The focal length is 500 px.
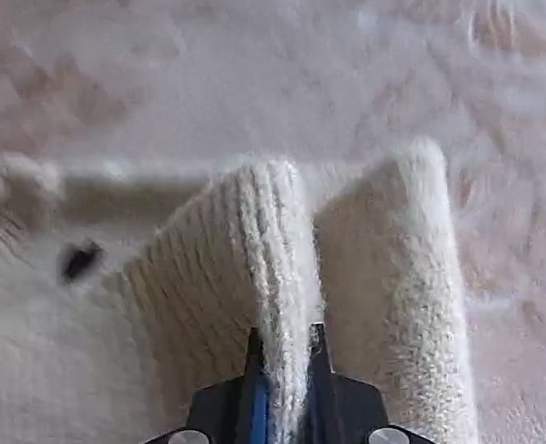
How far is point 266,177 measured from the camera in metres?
0.137

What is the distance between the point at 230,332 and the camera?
0.134 metres

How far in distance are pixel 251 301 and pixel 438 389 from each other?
0.051 m

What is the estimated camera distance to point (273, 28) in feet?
1.001

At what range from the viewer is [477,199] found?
7.30 inches

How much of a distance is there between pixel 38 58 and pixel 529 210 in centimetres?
38.0

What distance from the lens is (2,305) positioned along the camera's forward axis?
22.5cm

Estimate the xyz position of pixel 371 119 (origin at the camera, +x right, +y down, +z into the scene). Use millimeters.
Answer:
(47, -49, 238)

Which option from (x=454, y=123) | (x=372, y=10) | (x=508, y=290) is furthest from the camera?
(x=372, y=10)

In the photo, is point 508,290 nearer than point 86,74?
Yes

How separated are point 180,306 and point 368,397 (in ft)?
0.242

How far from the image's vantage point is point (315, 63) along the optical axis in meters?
0.276

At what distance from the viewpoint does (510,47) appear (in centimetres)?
24.2

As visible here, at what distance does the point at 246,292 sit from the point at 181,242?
3.3cm

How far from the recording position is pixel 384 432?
81mm

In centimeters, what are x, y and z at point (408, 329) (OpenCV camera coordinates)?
(3.4, 2.7, 12.2)

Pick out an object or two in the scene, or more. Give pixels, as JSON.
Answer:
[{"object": "sleeve", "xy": [407, 293]}]

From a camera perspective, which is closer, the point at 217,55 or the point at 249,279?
the point at 249,279
